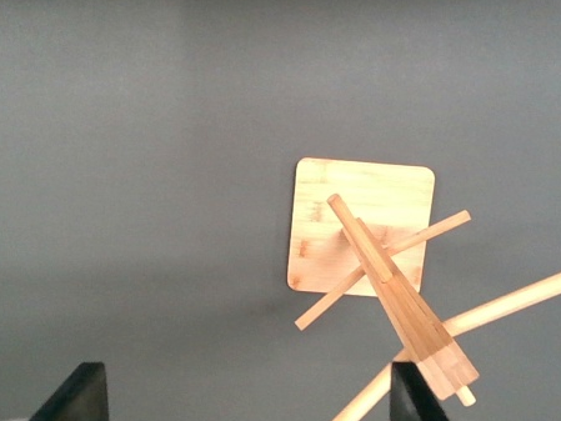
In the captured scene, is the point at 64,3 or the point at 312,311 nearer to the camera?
the point at 312,311

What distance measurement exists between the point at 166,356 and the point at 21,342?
188 millimetres

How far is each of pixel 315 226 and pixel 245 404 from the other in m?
0.255

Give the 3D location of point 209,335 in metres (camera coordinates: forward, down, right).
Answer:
(0.611, 0.158, -0.090)

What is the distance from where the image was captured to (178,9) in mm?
543

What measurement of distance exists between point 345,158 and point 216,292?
0.229 metres

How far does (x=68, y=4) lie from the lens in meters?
0.541

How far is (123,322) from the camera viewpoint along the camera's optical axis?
0.608 meters

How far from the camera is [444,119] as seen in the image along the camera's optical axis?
565 mm

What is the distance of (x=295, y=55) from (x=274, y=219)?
192 mm

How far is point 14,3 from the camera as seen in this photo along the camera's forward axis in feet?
1.775

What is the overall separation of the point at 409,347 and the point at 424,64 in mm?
388

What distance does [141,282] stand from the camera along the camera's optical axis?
599mm

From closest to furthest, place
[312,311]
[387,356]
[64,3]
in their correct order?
[312,311] → [64,3] → [387,356]

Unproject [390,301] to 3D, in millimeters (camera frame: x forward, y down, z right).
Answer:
(324, 61, 73)

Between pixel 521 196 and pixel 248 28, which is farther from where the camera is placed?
pixel 521 196

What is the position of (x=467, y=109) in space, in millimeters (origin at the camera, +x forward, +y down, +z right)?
(563, -117, 217)

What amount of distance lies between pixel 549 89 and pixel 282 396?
1.621 ft

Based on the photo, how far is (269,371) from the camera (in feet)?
2.035

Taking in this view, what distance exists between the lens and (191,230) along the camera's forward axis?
1.928 ft

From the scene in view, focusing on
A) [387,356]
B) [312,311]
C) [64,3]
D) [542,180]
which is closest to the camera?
[312,311]

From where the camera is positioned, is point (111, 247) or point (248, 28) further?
point (111, 247)

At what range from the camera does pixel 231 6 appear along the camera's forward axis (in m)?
0.543
